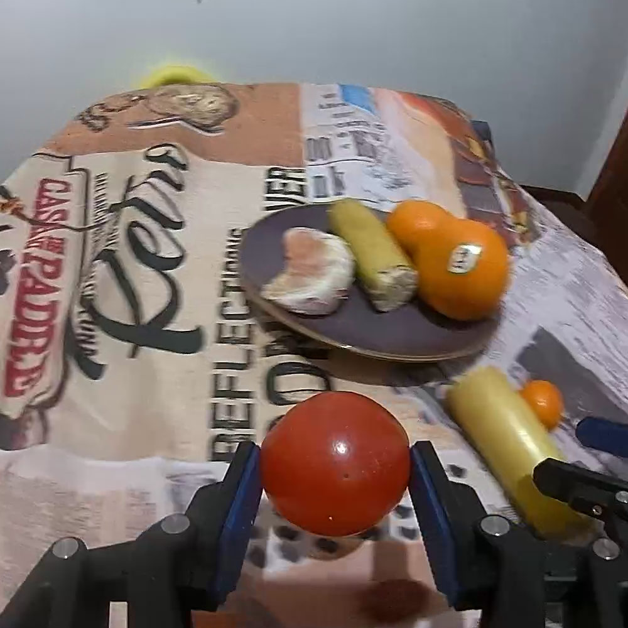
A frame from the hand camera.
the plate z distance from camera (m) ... 0.243
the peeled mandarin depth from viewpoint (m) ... 0.236
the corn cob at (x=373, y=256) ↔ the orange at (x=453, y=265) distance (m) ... 0.054
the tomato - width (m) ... 0.046
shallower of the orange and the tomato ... tomato
